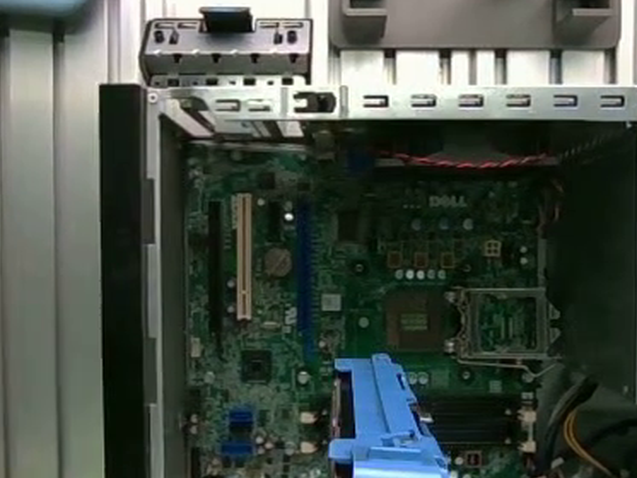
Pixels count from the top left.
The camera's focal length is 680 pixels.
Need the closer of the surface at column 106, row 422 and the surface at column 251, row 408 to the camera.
the surface at column 106, row 422

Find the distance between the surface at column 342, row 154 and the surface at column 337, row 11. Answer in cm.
around 10.4cm

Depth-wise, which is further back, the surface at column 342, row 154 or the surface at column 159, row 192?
the surface at column 342, row 154

